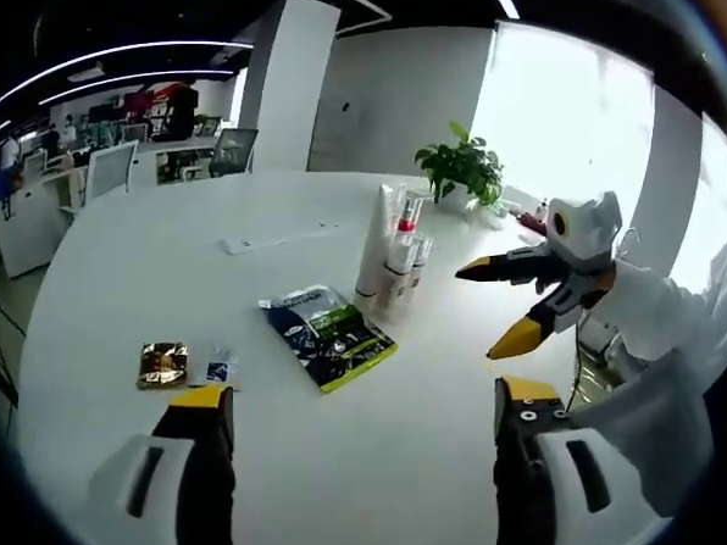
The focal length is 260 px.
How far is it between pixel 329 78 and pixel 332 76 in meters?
0.062

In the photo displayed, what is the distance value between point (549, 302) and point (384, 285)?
0.204 m

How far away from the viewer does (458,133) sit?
930 mm

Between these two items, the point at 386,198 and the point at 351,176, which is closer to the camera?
the point at 386,198

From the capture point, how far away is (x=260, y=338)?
28.6 centimetres

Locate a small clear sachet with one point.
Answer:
[218,371]

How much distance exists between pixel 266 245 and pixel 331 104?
141.05 inches

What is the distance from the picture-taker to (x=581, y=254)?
0.176 meters

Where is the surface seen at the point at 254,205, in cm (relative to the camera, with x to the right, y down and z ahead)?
(-29.9, -18.2, 64.1)

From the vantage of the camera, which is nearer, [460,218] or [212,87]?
[460,218]

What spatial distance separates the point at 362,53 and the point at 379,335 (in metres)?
3.797

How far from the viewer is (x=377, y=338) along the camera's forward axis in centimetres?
32.5

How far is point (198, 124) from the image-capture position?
276.9 cm

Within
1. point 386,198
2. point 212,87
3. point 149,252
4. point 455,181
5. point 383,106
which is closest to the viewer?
point 386,198

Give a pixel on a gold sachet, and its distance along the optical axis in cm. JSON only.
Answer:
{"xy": [162, 365], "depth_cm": 20.8}

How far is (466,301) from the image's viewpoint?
44.4cm

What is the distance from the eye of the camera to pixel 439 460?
19.4 cm

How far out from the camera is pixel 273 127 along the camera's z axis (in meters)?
2.347

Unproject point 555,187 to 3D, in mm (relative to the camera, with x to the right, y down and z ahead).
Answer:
(1733, -756, 1743)
